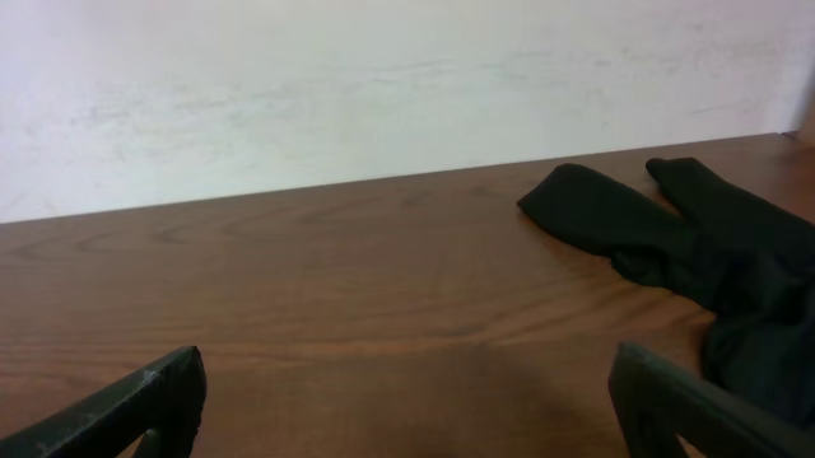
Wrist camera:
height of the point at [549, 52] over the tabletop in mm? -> Around 148 mm.
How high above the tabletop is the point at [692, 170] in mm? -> Around 22 mm.
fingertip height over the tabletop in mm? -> Around 170 mm.
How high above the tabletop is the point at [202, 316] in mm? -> Around 0 mm.
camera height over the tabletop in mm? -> Around 248 mm.
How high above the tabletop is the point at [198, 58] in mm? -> Around 193 mm.
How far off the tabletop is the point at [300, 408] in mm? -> Around 0 mm.
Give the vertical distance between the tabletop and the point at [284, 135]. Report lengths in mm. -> Around 82 mm.
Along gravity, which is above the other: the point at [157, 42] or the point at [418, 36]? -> The point at [157, 42].
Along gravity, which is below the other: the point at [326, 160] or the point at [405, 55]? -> The point at [326, 160].
